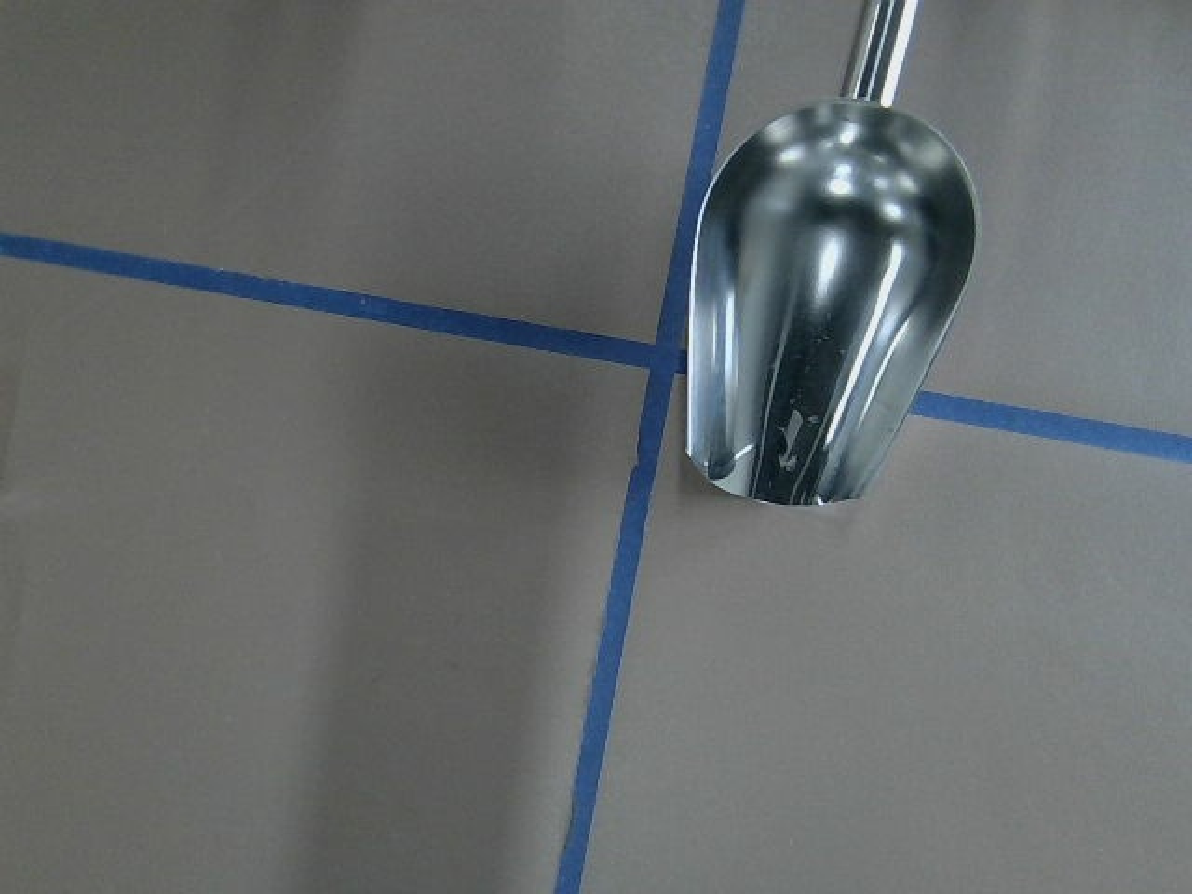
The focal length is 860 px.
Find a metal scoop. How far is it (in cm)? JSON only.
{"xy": [831, 297], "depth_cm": 30.9}
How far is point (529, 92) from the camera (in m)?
0.351
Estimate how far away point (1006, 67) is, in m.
0.338
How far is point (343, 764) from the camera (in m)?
0.356
